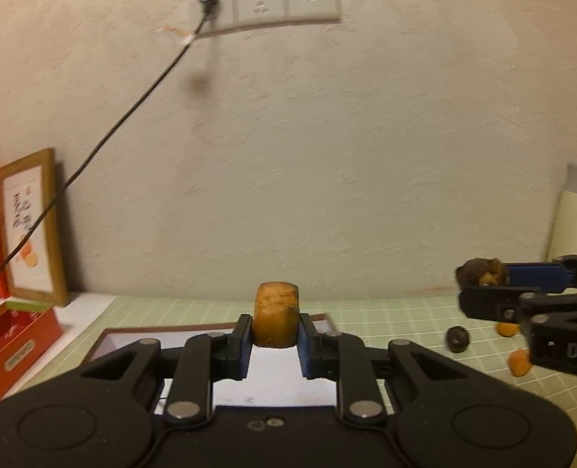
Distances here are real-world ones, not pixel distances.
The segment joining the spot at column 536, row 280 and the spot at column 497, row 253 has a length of 17.6 inches.
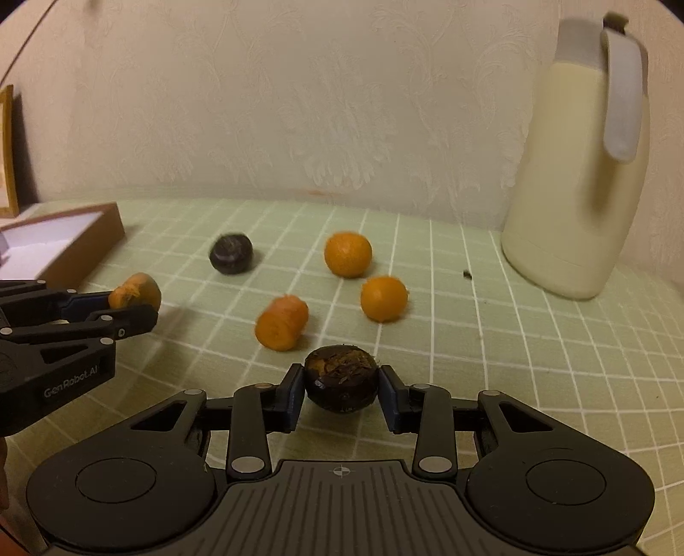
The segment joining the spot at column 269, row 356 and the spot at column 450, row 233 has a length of 9.9 inches.
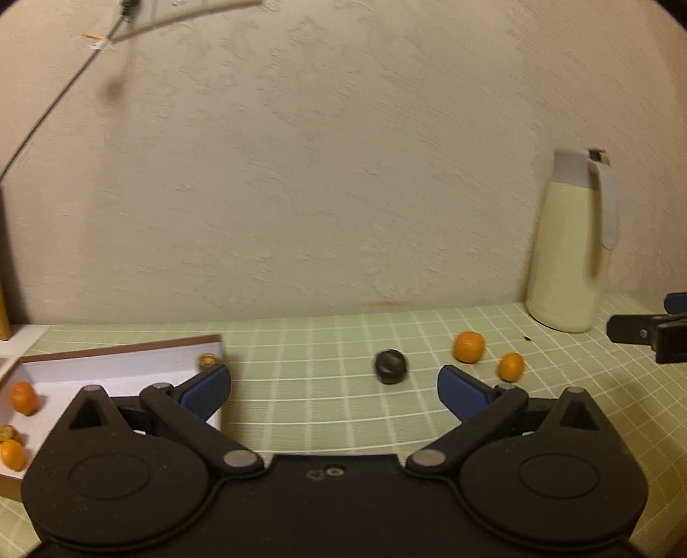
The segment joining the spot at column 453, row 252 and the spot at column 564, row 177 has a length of 8.6 inches.
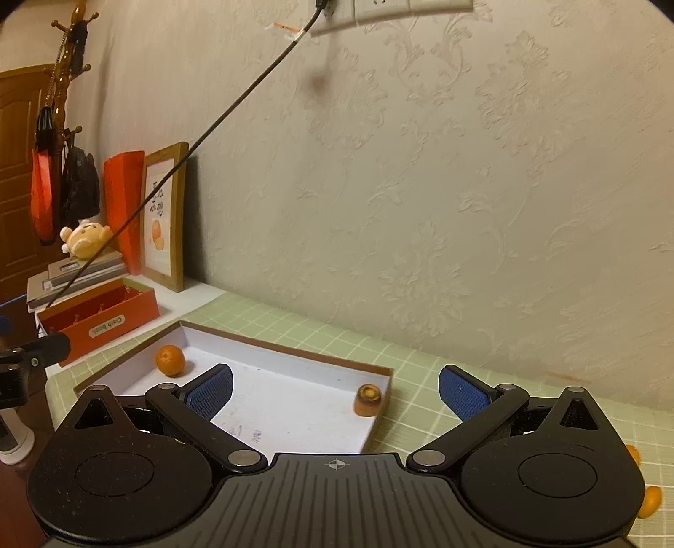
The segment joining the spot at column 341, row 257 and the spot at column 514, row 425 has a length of 17.5 inches.
